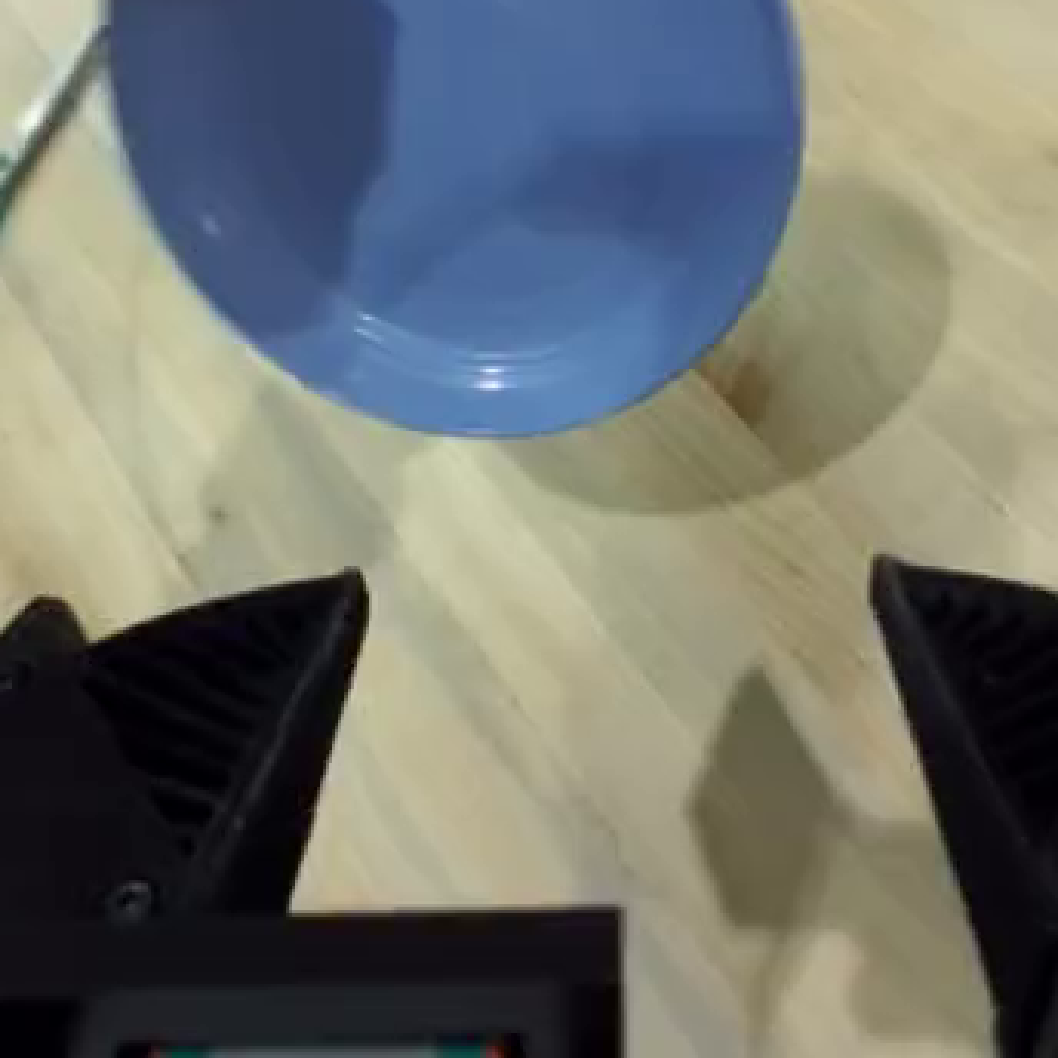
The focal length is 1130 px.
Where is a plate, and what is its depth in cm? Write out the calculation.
Pixel: (462, 139)
Edges: (143, 193), (791, 193)
Span in the image = 791 − 143 = 648 px
Real span ≈ 17.1 cm
Depth = focal length × real span / span in the image = 1130 × 17.1 / 648 = 29.8 cm
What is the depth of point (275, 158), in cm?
30.8
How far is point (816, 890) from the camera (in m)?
0.383
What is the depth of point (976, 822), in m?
0.139
